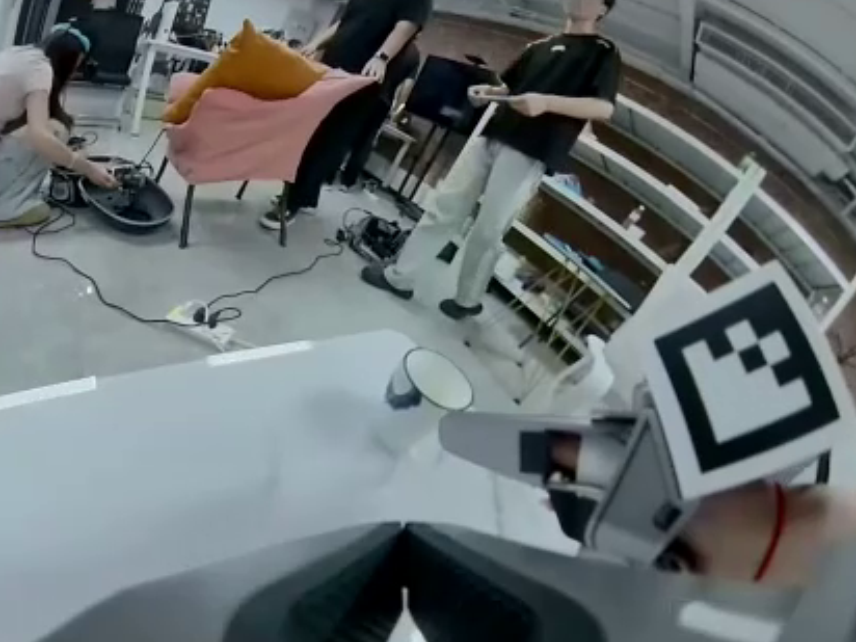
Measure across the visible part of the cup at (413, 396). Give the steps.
Actual size: about 9.3 cm
Edges: (380, 421), (456, 366)
Size in pixels = sqrt((456 - 380)^2 + (421 - 366)^2) = 94 px
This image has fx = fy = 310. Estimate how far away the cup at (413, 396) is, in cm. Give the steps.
Distance from the camera = focal length * actual size / size in pixels = 310 * 9.3 / 94 = 30.7 cm
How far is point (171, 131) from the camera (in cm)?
85.3
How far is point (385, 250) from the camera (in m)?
1.777
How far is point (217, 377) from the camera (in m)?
0.276
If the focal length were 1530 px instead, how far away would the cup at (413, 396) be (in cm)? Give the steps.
Distance from the camera = focal length * actual size / size in pixels = 1530 * 9.3 / 94 = 151.4 cm
